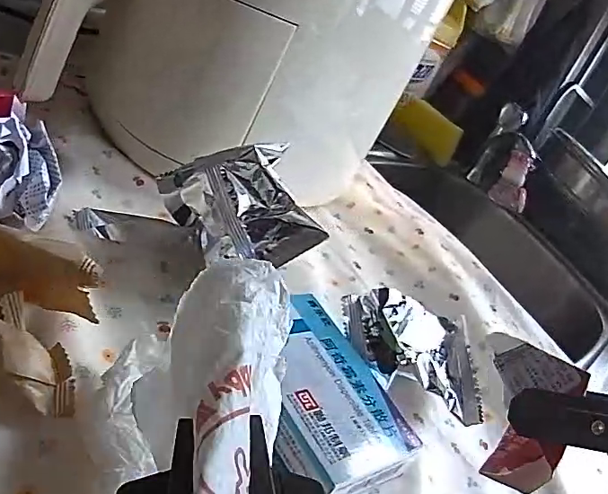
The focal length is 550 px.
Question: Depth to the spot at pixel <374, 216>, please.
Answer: 450 mm

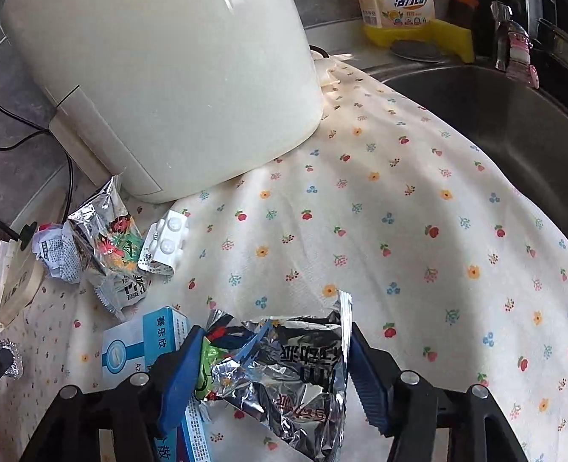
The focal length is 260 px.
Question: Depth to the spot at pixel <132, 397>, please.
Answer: 57 mm

